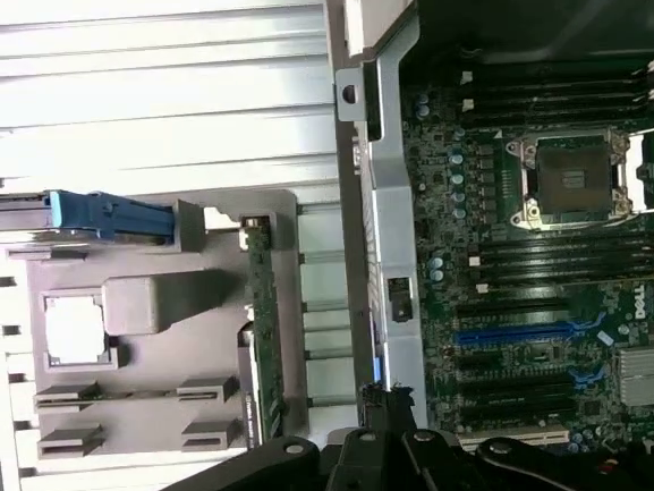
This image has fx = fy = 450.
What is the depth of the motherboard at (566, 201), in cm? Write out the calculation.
True size ~ 30.4 cm
Opposite edges: (562, 62), (574, 452)
Size in the image = sqrt((574 - 562)**2 + (452 - 62)**2) = 390 px
Distance = focal length * true size / size in the image = 450 * 30.4 / 390 = 35.1 cm
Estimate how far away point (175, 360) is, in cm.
36.0
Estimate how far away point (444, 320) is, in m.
0.349
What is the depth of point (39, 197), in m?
0.208
